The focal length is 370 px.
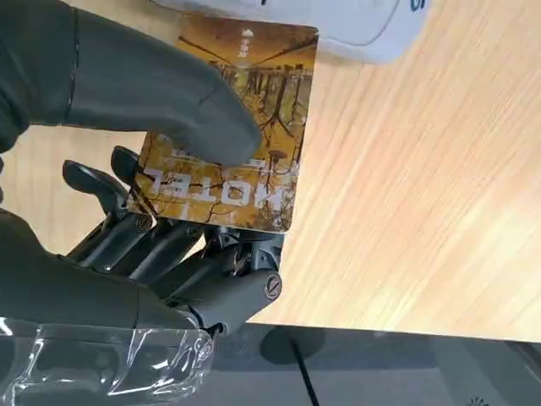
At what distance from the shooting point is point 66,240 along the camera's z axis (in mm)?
219

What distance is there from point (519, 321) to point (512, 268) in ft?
0.318

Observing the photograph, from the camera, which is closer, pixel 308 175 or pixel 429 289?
pixel 308 175

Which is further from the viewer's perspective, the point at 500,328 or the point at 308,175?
the point at 500,328

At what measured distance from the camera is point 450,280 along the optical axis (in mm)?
304

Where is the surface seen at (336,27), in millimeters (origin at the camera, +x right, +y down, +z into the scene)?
(28, -76, 159)

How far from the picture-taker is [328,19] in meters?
0.156

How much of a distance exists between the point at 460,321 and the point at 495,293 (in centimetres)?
4.2

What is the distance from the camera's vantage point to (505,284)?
326mm

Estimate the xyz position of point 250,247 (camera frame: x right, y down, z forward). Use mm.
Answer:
(-7, 15, 127)

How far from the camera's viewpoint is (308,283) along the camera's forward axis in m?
0.268

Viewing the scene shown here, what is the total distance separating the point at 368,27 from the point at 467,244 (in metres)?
0.192

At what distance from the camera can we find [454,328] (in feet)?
1.159

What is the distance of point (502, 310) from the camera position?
0.352m

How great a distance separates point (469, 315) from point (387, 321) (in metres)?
0.086

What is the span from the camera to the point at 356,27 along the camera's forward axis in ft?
0.528

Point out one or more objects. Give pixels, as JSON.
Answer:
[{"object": "reader", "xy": [300, 17]}]
